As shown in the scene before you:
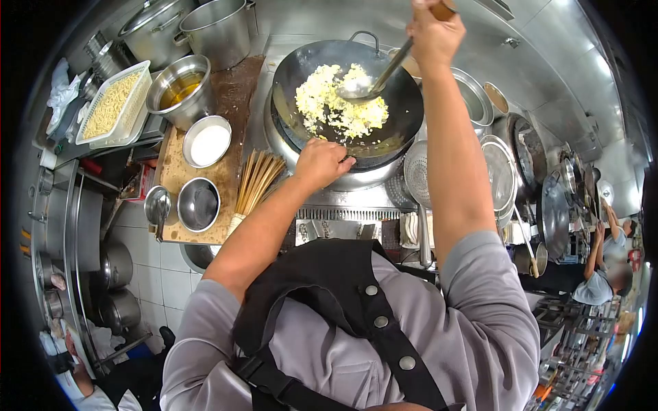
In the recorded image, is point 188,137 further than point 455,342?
Yes

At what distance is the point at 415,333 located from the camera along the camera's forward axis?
6.86 inches

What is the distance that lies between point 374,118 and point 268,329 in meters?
0.600

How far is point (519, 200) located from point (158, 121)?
5.196ft

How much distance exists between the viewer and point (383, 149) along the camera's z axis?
57.4 centimetres

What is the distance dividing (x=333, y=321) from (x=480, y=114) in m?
1.037

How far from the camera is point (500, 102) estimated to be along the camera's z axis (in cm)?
73.7

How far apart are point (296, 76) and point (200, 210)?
1.545 ft

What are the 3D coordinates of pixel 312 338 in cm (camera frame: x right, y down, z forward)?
(-2.4, 13.1, 19.2)

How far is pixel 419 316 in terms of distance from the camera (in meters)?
0.194

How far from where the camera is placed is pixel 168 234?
50.7cm

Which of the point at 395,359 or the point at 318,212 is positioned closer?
the point at 395,359

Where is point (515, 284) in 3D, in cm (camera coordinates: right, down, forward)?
(20.7, 8.2, 16.6)

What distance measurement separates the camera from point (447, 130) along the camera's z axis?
0.237 metres

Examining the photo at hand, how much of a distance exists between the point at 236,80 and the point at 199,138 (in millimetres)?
283

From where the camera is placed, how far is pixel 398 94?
0.585 meters

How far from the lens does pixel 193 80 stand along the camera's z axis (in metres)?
0.484

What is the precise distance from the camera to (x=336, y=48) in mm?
529

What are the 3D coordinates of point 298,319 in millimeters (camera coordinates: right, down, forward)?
(-42, 118, 211)

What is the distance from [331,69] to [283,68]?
178mm
